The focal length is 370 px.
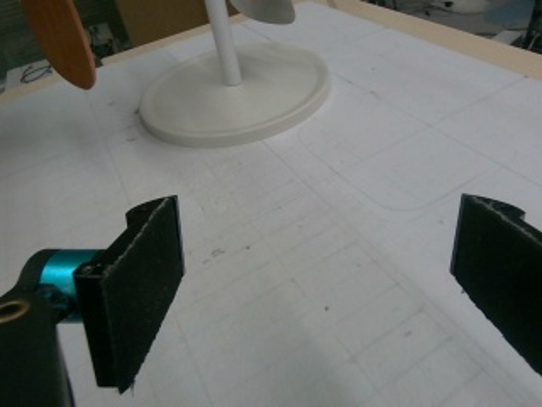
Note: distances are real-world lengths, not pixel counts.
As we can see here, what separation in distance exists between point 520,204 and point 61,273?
266mm

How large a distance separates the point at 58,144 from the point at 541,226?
1.413 feet

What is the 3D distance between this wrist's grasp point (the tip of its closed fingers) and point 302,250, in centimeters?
13.0

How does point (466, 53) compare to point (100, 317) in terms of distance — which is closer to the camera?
point (100, 317)

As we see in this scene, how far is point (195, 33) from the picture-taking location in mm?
629

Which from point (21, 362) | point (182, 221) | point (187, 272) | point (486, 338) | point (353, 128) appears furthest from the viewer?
point (353, 128)

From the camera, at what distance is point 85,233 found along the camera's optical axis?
11.16 inches

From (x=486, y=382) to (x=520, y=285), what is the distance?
124 mm

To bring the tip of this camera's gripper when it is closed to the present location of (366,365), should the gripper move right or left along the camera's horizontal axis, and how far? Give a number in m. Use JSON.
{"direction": "right", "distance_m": 0.036}

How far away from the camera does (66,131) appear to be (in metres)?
0.406

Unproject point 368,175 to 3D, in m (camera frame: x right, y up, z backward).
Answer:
(0.075, 0.022, -0.282)

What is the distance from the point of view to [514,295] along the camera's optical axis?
7.7 cm

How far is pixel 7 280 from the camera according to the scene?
0.261 meters

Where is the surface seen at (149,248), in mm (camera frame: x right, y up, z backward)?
(-27, -10, -83)

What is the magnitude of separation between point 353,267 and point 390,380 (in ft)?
0.224

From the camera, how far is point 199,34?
0.567m

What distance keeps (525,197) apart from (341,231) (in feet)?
0.417

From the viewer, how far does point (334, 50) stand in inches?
17.91

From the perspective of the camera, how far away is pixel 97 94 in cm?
46.4

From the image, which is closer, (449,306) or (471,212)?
(471,212)

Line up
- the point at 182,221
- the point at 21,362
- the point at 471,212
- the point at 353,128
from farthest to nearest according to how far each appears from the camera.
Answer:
the point at 353,128
the point at 182,221
the point at 471,212
the point at 21,362

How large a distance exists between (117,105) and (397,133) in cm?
31.5

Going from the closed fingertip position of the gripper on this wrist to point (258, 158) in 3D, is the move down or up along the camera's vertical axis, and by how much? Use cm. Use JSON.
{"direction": "up", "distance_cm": 4.5}

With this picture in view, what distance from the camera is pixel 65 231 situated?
288 mm

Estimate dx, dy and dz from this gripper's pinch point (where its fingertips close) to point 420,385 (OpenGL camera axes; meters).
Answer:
(0.059, -0.080, -0.059)

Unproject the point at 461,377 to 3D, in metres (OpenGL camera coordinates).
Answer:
(0.090, -0.082, -0.171)

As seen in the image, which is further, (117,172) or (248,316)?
(117,172)
